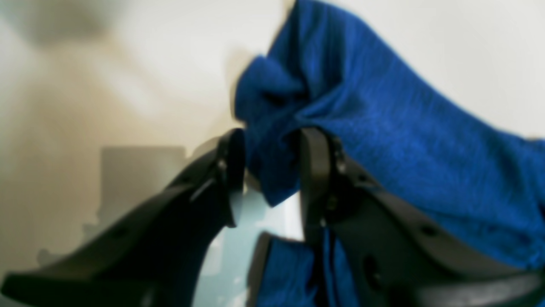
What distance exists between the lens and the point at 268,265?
13.2cm

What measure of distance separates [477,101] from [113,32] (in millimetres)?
224

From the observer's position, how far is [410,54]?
14.5 cm

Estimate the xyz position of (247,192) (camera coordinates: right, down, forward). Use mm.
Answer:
(-17, 21, 134)

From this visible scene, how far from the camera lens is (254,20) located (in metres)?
0.13

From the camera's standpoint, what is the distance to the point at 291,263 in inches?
5.21

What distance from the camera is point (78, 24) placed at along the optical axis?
0.12m

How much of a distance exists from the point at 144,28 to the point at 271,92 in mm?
78

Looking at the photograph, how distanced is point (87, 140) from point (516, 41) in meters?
0.27

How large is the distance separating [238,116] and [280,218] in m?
0.06

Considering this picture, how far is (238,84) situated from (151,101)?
0.05 metres

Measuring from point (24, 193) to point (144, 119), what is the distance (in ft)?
0.23

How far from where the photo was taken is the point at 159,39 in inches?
4.97

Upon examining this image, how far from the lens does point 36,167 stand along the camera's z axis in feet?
0.39

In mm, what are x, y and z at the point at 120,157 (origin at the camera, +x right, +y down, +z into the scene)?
(-84, 1, 124)

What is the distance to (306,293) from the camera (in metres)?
0.13

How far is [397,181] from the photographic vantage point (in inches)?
5.06

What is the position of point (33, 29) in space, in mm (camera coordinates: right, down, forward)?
(-128, -67, 119)
